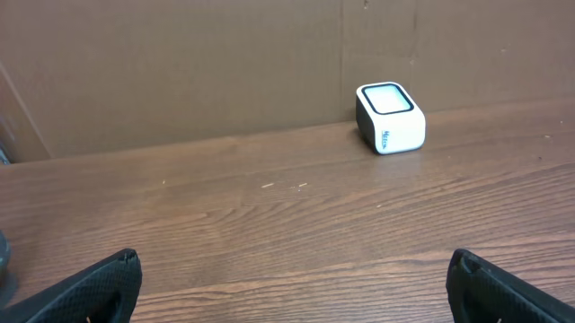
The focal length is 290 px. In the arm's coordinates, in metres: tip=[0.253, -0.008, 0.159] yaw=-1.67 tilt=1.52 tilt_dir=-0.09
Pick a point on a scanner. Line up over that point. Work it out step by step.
Scanner: at (390, 117)
Spot straight below the gripper: below the picture
Offset right in the picture ≈ 0.156 m
Offset up in the picture ≈ 0.389 m
Picture right, in the arm's axes = (cos(yaw), sin(yaw)) = (cos(-1.67), sin(-1.67)) = (-0.099, -0.995)
Picture up, in the arm's axes = (-sin(yaw), cos(yaw)) = (0.995, -0.099)
Move = offset right · picture right + offset up · picture up = 0.156 · (-0.099, -0.995) + 0.389 · (0.995, -0.099) = (0.372, -0.194) m
Target = tip + move = (0.253, -0.008) + (0.372, -0.194) = (0.625, -0.202) m
Distance to move = √(0.372² + (-0.194)²) = 0.420 m
Lined up to begin with (within 0.02 m)? 0.420 ≥ 0.02, so no
